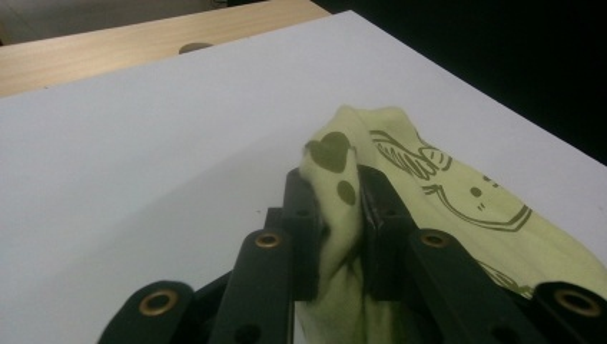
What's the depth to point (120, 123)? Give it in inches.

9.2 inches.

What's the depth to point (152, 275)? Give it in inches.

6.8 inches.

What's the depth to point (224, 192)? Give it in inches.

8.6 inches.

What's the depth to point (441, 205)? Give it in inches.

8.0 inches.

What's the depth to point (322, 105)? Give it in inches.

12.0 inches.

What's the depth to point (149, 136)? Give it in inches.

9.2 inches.

